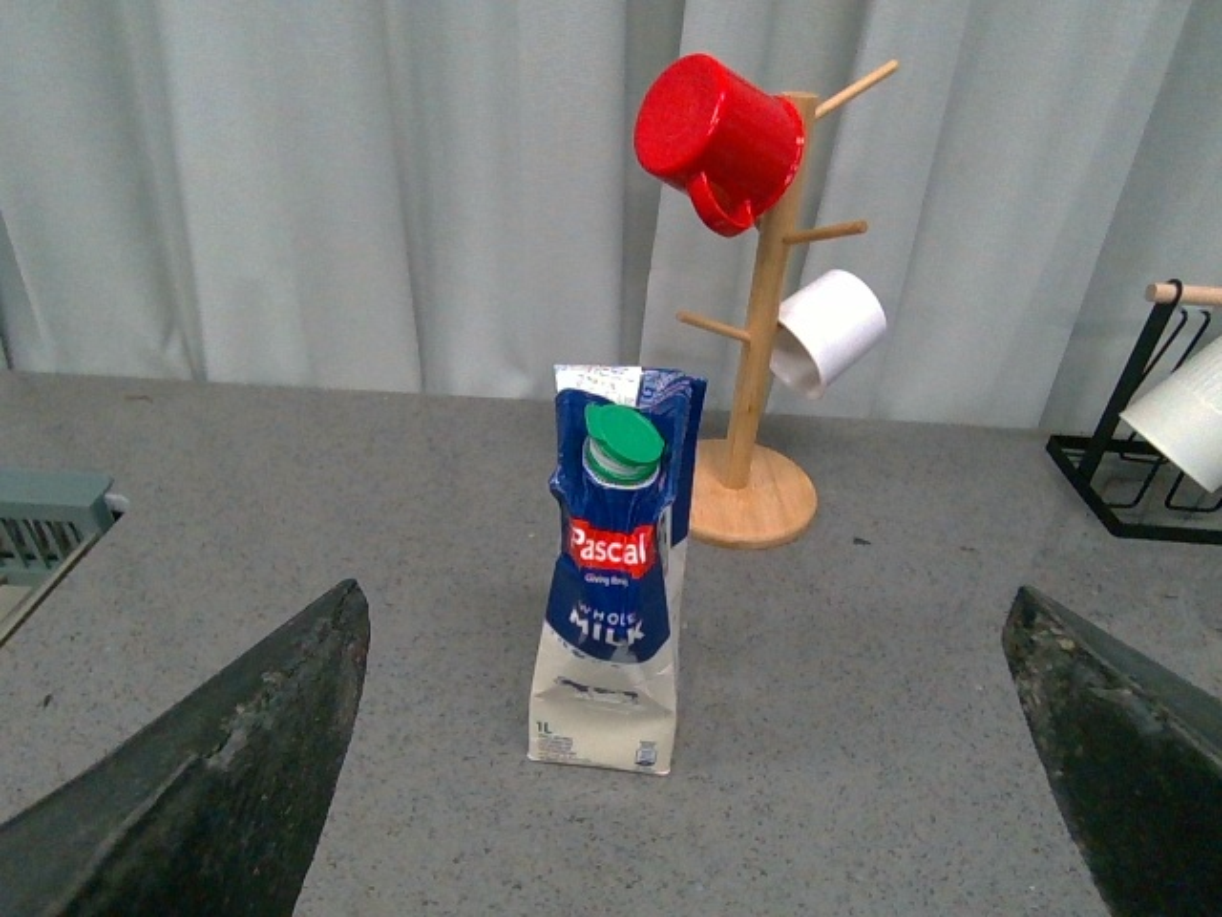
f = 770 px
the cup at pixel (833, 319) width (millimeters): 87
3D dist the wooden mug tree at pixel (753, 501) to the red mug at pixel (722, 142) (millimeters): 275
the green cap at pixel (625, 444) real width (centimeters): 3.0
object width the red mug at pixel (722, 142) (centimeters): 9.1
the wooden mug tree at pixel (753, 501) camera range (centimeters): 58.0
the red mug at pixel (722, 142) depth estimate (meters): 0.389
